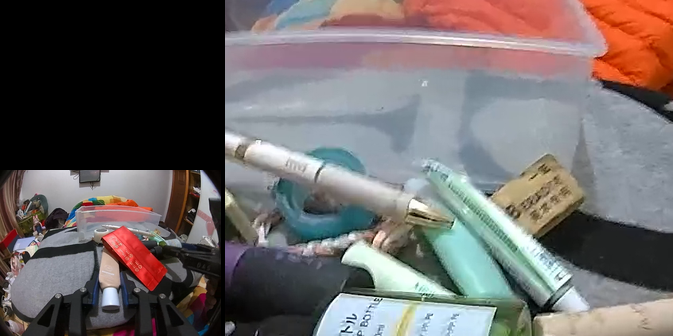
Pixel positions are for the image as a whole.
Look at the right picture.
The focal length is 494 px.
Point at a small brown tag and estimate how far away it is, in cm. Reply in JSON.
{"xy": [539, 194], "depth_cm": 19.1}
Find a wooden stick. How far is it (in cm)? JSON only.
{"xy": [639, 321], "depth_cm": 15.0}
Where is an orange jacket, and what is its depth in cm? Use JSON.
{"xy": [639, 18], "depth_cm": 45.2}
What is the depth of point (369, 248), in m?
0.179
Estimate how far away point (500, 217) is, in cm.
17.7
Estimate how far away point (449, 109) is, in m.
0.197
